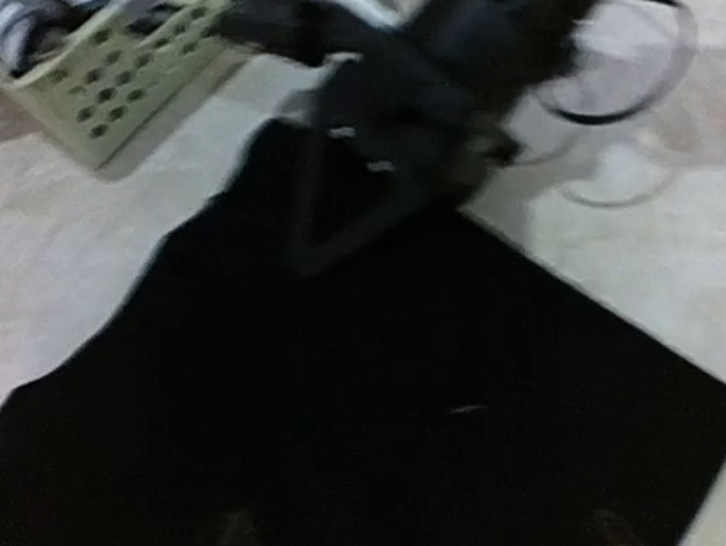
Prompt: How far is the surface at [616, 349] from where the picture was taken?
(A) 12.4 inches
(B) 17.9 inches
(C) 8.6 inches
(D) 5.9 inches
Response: C

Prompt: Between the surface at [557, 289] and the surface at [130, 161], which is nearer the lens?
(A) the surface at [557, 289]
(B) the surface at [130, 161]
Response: A

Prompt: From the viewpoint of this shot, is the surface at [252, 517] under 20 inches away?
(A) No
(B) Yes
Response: B

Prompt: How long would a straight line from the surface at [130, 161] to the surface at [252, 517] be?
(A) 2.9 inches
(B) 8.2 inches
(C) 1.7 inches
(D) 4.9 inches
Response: B

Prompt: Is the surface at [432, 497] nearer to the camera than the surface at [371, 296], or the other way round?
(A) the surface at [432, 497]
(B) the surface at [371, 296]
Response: A

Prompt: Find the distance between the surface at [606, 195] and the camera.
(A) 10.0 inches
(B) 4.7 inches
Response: A

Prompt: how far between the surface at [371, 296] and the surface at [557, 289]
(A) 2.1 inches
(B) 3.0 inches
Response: B

